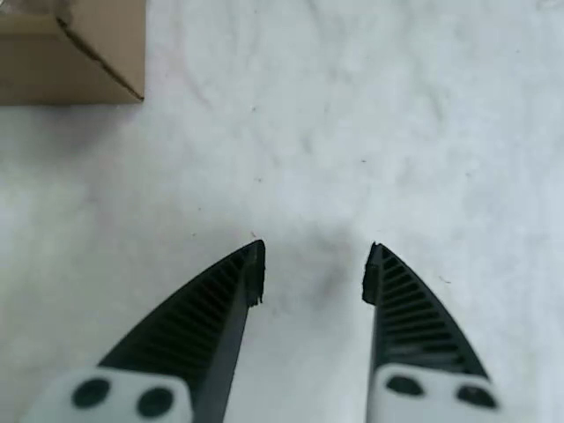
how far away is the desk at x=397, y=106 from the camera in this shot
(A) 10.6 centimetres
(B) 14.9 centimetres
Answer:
B
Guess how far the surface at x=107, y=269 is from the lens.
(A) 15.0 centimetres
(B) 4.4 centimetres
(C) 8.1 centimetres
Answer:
A
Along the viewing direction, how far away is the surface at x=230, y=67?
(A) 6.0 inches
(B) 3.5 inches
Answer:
A
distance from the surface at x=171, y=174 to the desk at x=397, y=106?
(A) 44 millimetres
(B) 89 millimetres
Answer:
B
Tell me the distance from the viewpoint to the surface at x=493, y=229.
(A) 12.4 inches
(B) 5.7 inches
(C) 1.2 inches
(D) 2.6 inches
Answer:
B
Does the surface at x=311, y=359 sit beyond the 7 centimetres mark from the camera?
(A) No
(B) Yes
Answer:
B
